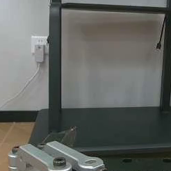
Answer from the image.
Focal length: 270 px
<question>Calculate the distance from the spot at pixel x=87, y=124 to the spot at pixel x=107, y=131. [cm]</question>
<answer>Straight line: 10.9 cm.</answer>
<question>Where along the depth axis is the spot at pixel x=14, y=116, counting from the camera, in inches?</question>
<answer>The spot at pixel x=14, y=116 sits about 57.0 in away.</answer>
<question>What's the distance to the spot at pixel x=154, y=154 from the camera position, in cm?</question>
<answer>Estimated at 107.9 cm.</answer>
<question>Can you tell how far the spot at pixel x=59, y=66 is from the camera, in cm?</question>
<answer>109.6 cm or so.</answer>
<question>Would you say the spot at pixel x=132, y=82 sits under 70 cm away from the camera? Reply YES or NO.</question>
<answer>NO</answer>
